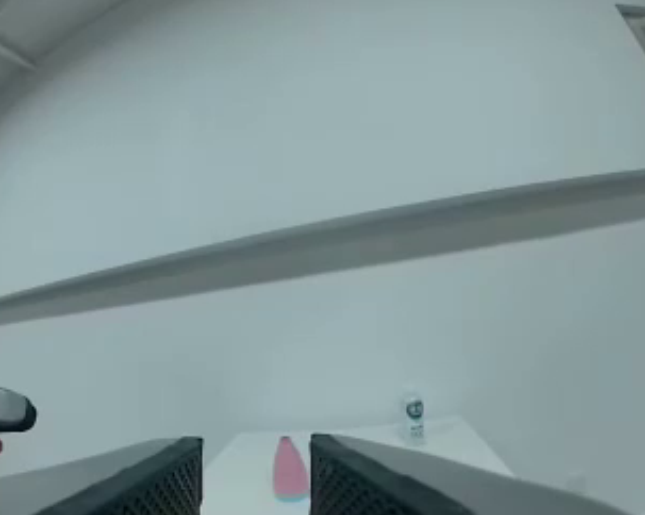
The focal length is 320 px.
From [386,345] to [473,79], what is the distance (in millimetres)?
1023

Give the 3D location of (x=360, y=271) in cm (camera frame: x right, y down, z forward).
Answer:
(14.4, 5.1, 122.0)

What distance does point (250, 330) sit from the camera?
124.1cm

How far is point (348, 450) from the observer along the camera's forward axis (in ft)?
0.314

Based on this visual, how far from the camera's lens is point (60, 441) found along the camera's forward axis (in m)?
1.294

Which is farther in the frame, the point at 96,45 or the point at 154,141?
the point at 96,45

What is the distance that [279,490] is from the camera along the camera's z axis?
65.6cm

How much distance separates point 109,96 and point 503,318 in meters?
2.070

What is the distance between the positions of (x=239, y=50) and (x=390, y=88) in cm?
68.8

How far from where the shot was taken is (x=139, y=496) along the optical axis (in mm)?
61

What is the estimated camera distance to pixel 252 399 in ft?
3.918

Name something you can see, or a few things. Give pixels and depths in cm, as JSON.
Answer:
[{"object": "distant counter", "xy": [241, 513], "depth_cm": 60.0}, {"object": "container", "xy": [290, 471], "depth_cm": 66.0}]

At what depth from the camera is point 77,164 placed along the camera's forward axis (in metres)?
1.349

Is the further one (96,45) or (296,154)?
(96,45)

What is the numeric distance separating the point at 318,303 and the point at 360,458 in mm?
1139

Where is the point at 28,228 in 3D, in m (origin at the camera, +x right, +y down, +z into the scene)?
(-1.637, -0.196, 1.355)

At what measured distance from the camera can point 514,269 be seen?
114.0cm
